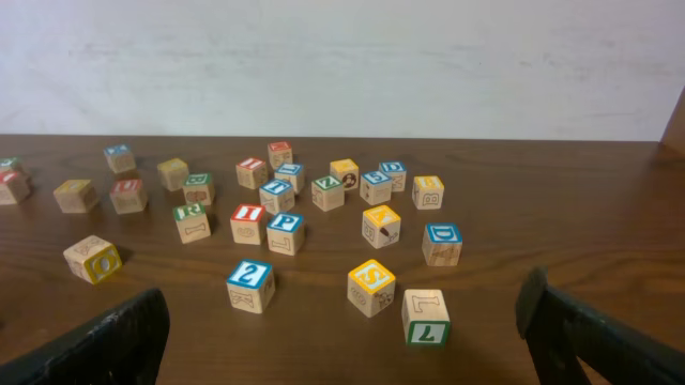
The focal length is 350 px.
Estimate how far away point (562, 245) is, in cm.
36.4
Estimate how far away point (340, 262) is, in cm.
34.5
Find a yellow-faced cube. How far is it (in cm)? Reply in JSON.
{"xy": [93, 260], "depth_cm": 31.3}
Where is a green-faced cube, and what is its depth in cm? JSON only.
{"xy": [326, 186], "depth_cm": 41.3}
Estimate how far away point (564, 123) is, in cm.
59.7
